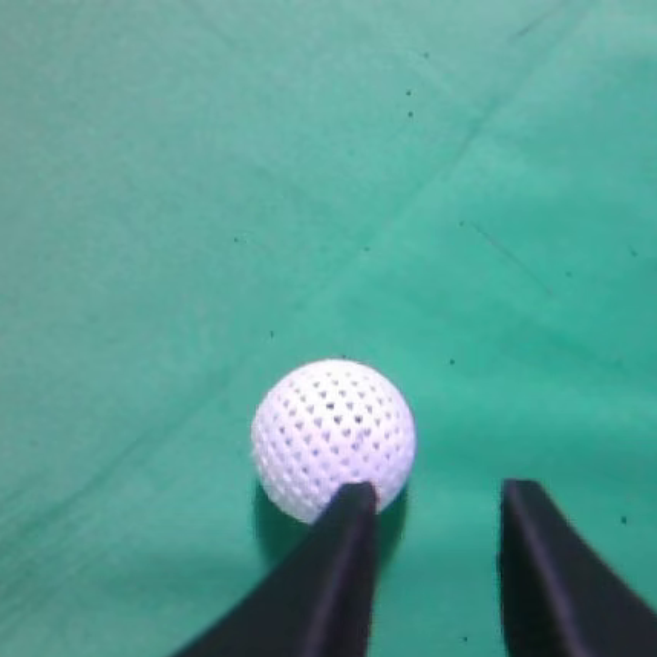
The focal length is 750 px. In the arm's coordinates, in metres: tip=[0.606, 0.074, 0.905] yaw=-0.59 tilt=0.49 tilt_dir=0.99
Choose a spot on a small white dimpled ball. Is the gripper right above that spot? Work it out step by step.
Small white dimpled ball: at (333, 424)
Spot straight below the gripper: (440, 498)
Offset right in the image ≈ -0.025 m
Offset up in the image ≈ 0.019 m
Image right, in the arm's axes = (cos(yaw), sin(yaw)) = (cos(-0.59), sin(-0.59)) = (0.831, -0.556)
Image up, in the arm's axes = (-sin(yaw), cos(yaw)) = (0.556, 0.831)
Move = offset right × image right + offset up × image up = -0.025 × (0.831, -0.556) + 0.019 × (0.556, 0.831) = (-0.010, 0.030) m
Goal = tip + move = (0.606, 0.074) + (-0.010, 0.030) = (0.596, 0.104) m
Distance to move = √((-0.010)² + 0.030²) = 0.032 m
Lined up (within 0.02 m)? 0.032 ≥ 0.02, so no
